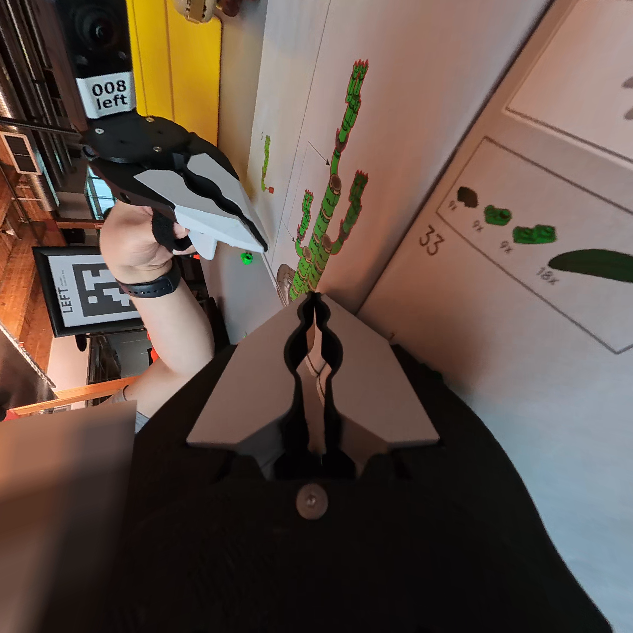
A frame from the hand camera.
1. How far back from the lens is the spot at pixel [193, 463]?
I'd say 60 mm.
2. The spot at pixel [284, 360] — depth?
Its depth is about 89 mm.
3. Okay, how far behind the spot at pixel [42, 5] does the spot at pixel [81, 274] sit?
616 mm behind.
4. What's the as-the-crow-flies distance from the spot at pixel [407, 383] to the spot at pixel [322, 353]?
42 mm
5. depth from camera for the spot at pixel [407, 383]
Looks like 80 mm.
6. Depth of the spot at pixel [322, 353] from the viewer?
114 mm or so.
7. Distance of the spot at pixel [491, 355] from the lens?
Looks like 75 mm.
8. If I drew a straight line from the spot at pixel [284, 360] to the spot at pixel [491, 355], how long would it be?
I get 62 mm.
